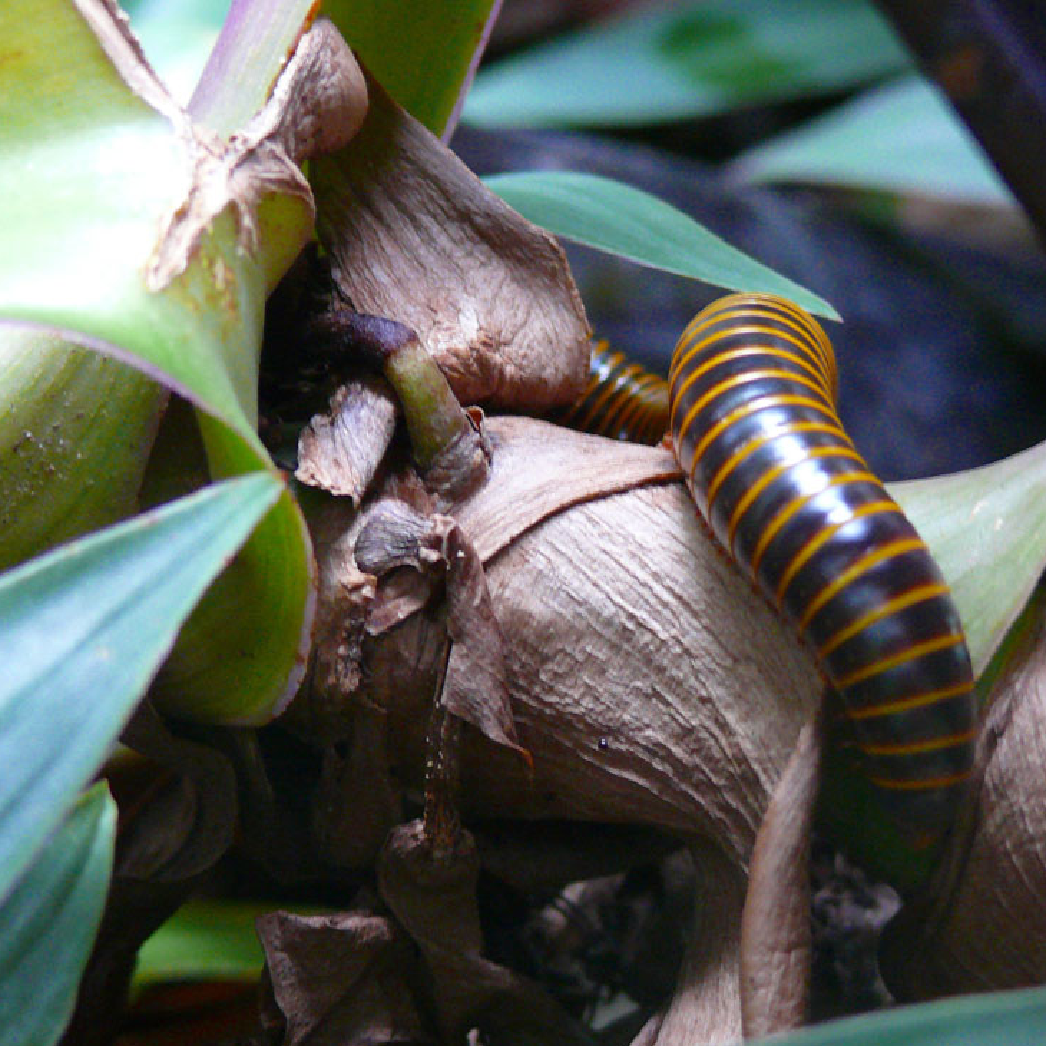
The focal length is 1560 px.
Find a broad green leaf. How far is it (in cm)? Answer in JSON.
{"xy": [699, 53], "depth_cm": 18.4}
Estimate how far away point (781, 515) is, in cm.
5.8
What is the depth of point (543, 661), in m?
0.062
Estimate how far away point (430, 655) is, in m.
0.061
